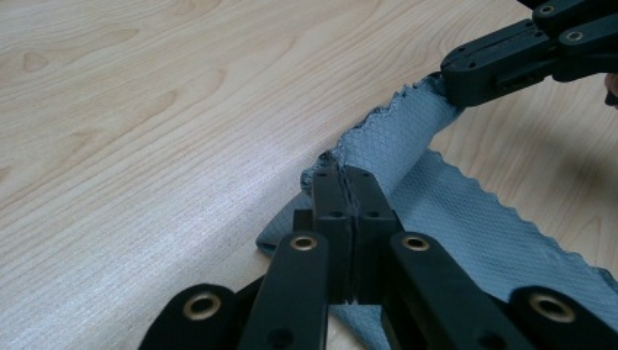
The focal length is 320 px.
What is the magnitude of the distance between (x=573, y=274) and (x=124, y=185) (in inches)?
9.06

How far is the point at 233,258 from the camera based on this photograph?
0.452ft

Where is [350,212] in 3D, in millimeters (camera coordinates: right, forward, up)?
(11, 84, -10)

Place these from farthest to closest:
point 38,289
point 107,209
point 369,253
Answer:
point 107,209
point 38,289
point 369,253

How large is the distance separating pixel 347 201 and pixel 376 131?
42 mm

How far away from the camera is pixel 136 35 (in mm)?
195

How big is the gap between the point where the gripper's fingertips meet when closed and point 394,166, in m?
0.028

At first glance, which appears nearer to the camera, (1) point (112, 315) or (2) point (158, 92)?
(1) point (112, 315)

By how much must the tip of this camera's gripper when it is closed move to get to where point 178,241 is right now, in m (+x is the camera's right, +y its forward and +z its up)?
(-0.067, 0.024, -0.022)

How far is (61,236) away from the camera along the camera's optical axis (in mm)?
127

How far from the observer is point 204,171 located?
0.513ft

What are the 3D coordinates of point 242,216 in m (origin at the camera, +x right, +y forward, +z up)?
(-0.031, 0.148, -0.020)

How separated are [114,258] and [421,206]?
148 millimetres

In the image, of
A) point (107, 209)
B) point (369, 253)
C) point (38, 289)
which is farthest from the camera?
point (107, 209)

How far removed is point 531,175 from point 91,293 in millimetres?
250

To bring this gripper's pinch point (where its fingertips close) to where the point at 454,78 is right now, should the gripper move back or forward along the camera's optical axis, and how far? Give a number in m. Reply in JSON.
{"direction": "forward", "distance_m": 0.025}

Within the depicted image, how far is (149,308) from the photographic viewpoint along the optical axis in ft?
0.396

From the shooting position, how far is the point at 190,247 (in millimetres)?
136

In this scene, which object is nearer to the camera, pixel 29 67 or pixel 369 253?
pixel 369 253

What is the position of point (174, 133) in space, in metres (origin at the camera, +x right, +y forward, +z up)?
(-0.069, 0.164, 0.021)

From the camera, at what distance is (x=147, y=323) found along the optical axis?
118 mm

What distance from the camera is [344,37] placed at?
24.2 centimetres

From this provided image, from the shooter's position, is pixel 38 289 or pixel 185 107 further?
pixel 185 107

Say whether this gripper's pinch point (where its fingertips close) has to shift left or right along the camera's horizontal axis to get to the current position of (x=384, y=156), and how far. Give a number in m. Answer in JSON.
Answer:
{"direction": "right", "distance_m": 0.018}

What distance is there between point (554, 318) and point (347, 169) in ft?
0.208

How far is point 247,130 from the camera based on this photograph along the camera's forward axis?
0.175 m
